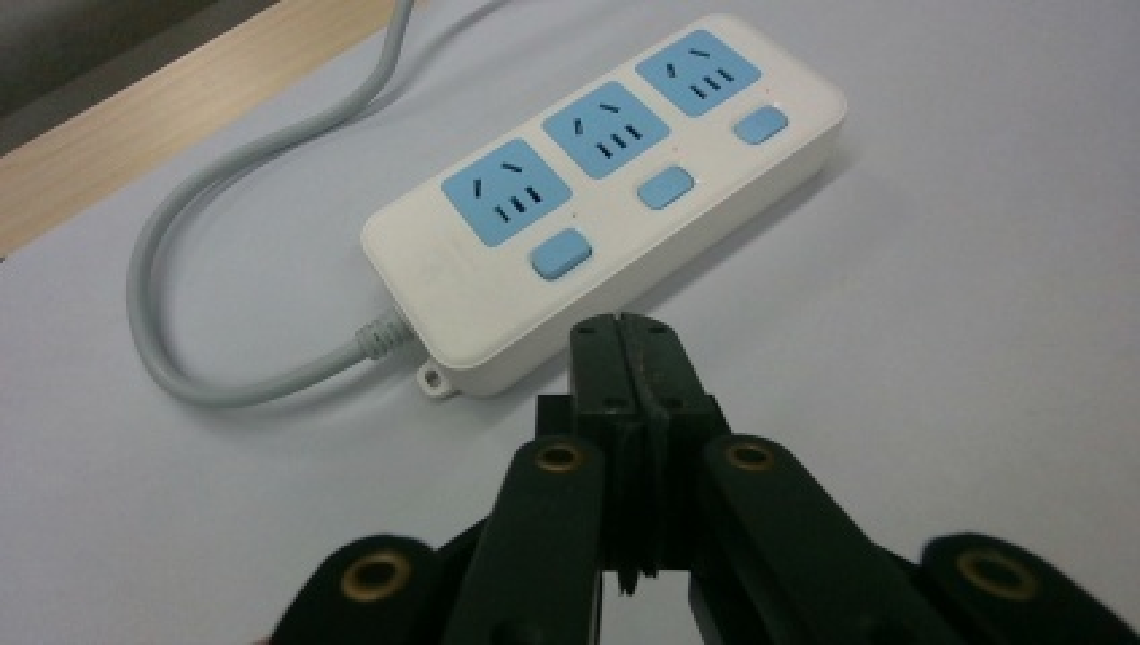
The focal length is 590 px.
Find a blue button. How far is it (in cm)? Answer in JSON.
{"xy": [563, 251], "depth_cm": 18.3}
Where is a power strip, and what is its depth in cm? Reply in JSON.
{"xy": [517, 248], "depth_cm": 18.7}
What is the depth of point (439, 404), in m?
0.199
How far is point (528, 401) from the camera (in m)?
0.196
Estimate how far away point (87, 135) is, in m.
0.305
